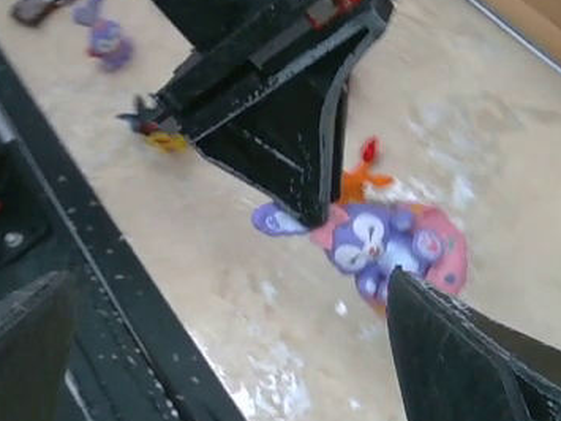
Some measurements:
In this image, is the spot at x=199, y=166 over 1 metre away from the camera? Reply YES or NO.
NO
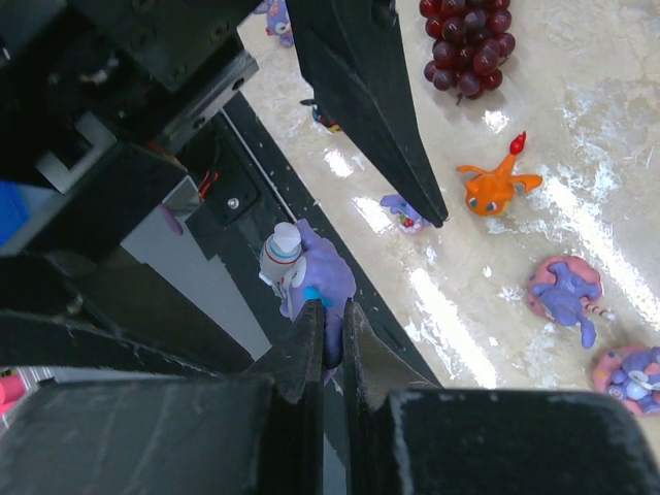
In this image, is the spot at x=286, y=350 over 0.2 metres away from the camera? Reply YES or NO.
NO
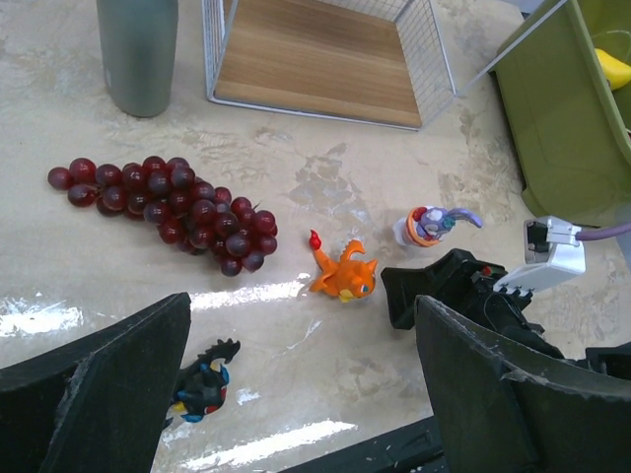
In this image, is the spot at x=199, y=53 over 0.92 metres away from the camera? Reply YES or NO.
NO
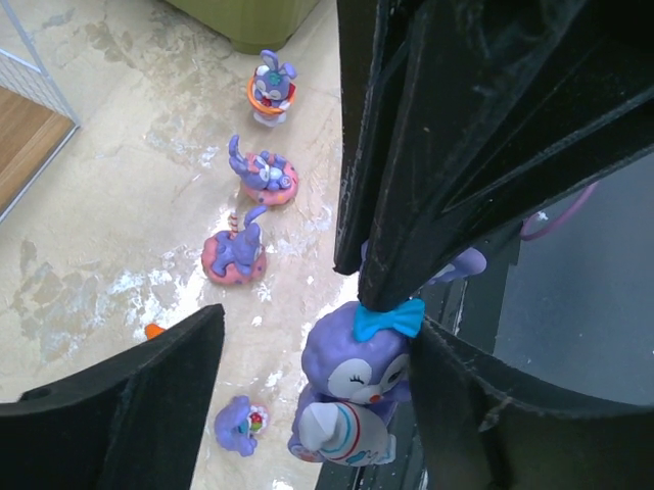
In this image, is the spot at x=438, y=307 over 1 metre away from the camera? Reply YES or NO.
NO
